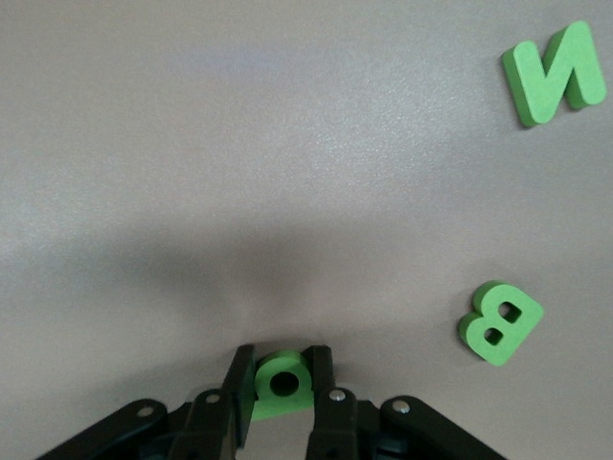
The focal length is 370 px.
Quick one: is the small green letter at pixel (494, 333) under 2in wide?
Yes
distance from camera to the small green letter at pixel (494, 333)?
Roughly 15.4cm
